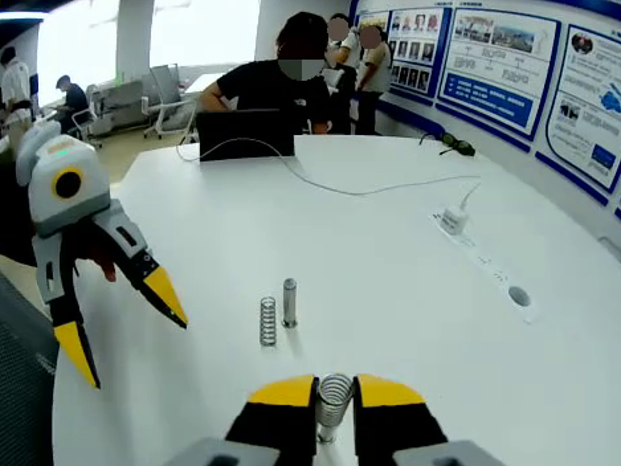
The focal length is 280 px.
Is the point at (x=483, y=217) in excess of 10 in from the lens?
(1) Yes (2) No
1

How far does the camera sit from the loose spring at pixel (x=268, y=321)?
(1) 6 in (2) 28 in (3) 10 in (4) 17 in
3

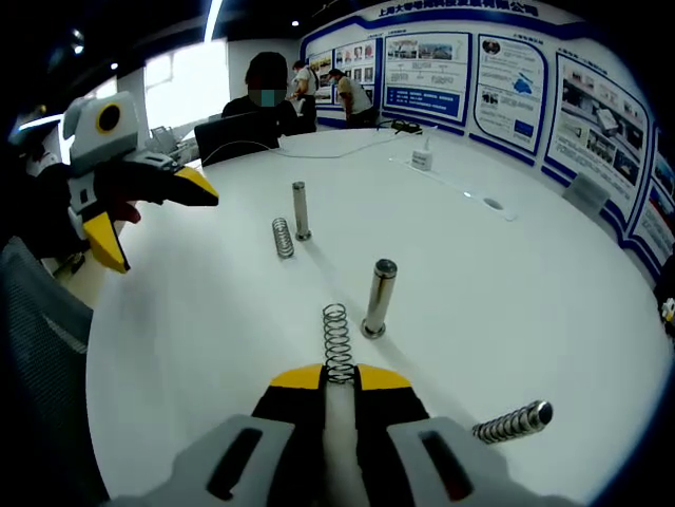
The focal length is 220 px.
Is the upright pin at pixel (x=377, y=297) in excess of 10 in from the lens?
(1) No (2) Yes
1

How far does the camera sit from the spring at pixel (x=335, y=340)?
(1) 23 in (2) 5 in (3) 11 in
2

